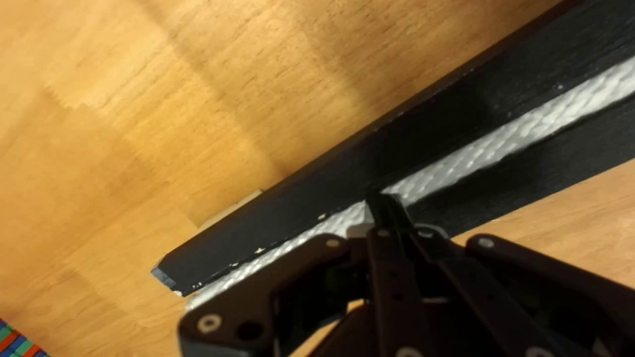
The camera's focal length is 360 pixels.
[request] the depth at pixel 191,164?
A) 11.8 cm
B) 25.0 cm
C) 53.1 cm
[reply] B
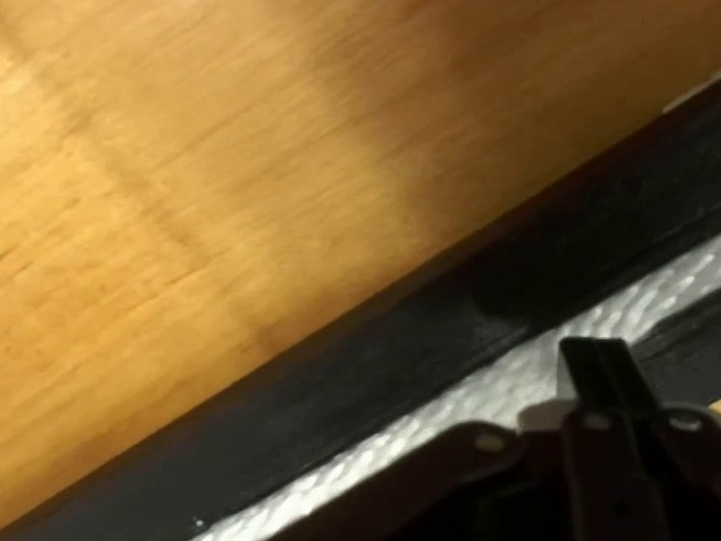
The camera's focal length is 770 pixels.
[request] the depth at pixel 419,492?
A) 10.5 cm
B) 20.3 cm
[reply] A
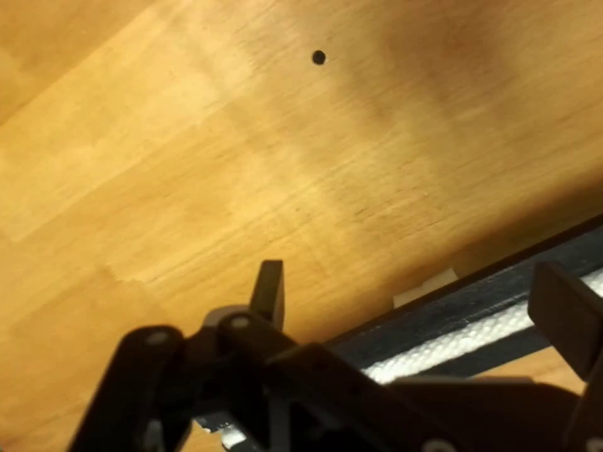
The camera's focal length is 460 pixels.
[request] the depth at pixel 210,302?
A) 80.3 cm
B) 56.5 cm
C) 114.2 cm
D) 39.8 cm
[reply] D
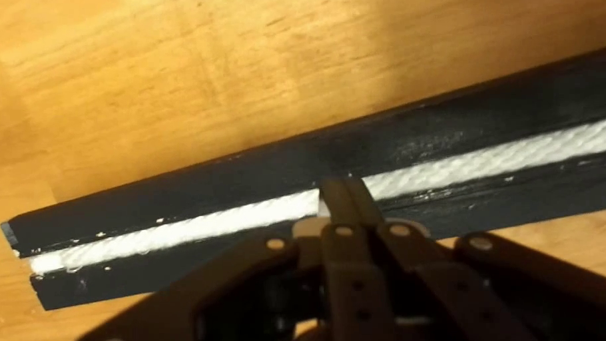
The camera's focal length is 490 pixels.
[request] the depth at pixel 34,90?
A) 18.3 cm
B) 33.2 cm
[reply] B
